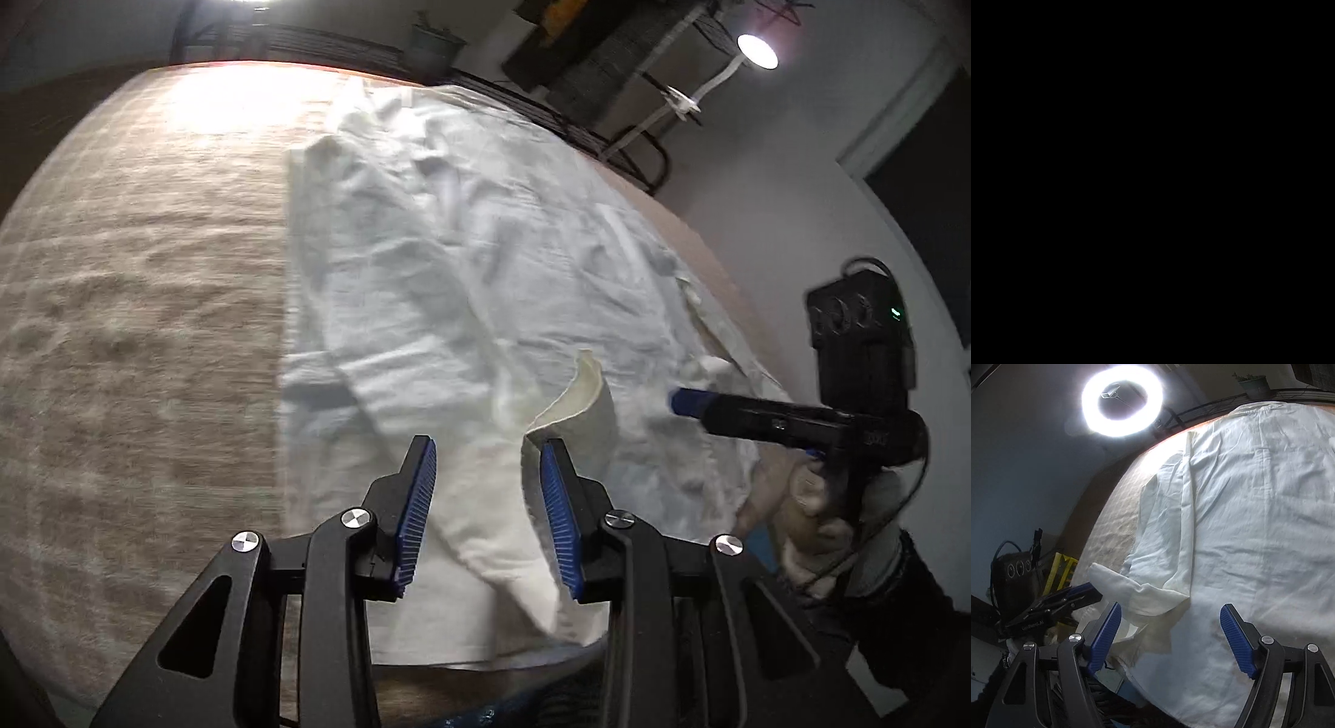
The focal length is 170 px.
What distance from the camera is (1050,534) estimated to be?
2156 mm

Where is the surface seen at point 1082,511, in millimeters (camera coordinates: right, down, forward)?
(-861, -421, 1970)

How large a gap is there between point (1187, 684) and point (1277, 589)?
129 millimetres

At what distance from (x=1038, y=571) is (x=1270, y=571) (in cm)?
219.9

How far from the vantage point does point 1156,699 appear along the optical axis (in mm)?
140

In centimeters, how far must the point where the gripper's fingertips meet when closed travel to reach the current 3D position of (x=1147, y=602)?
5.9

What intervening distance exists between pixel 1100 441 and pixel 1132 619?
2318 mm

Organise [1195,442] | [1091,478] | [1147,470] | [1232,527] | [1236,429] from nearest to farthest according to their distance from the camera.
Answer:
1. [1232,527]
2. [1236,429]
3. [1195,442]
4. [1147,470]
5. [1091,478]

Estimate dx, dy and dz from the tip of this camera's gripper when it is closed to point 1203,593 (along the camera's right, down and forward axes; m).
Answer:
(0.040, 0.005, 0.046)

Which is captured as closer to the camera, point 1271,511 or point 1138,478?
point 1271,511

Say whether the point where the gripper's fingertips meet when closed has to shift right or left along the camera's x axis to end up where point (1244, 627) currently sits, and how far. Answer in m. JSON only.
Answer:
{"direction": "right", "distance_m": 0.038}

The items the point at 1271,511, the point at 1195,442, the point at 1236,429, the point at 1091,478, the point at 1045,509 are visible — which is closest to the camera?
the point at 1271,511

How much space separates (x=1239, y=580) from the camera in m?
0.151

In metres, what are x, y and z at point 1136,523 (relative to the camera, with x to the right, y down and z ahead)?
(-0.035, -0.048, 0.358)

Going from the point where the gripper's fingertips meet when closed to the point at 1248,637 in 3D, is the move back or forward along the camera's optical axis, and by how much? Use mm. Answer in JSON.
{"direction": "back", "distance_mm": 55}

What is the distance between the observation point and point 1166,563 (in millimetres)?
235

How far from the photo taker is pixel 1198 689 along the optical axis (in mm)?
120

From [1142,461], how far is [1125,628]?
0.550m

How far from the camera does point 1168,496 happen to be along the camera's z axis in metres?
0.310

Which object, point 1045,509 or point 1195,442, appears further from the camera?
point 1045,509

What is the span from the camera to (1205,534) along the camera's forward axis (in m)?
0.211

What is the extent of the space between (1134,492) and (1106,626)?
0.411m

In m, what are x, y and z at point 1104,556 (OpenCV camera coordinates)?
(-0.114, 0.022, 0.395)

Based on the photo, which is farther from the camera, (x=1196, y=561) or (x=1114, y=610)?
(x=1196, y=561)

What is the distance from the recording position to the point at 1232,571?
16.2cm

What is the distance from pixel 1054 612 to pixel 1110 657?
131 mm

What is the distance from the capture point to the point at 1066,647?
2.56 inches
